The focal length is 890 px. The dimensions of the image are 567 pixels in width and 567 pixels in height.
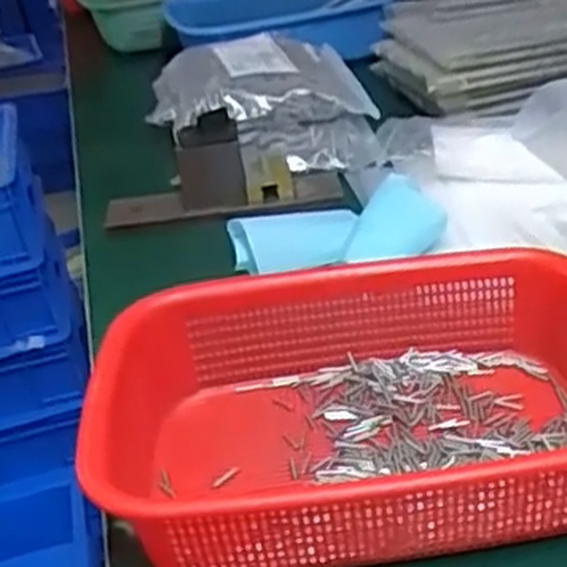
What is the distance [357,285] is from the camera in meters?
0.556

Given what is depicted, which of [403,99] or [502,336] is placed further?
[403,99]

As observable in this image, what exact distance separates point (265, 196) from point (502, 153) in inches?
8.40

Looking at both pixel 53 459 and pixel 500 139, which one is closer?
pixel 500 139

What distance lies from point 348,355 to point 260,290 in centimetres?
7.0

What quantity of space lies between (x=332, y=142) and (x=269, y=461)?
1.538ft

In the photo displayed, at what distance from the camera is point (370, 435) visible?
1.669 feet

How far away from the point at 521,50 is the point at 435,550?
2.091 feet

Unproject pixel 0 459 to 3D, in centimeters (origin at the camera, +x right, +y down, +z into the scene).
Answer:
(-37.1, 23.5, 119.3)

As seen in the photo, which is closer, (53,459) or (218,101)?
(218,101)

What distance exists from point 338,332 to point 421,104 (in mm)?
440

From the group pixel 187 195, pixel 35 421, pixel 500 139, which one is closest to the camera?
pixel 500 139

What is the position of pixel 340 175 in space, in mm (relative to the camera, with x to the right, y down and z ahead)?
(57, -101, 876)

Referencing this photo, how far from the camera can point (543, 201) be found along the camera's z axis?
0.767 metres

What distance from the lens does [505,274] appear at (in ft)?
1.787

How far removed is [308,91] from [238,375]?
1.247 feet

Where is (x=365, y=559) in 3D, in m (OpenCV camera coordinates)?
(0.040, 0.137, 0.424)

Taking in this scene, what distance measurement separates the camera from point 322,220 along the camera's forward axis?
0.737 meters

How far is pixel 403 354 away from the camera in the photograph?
0.571 m

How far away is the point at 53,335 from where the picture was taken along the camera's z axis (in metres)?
1.145

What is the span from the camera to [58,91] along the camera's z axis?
8.739 ft

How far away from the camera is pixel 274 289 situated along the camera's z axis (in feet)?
1.845

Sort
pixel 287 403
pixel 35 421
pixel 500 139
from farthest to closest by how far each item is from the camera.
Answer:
pixel 35 421 → pixel 500 139 → pixel 287 403
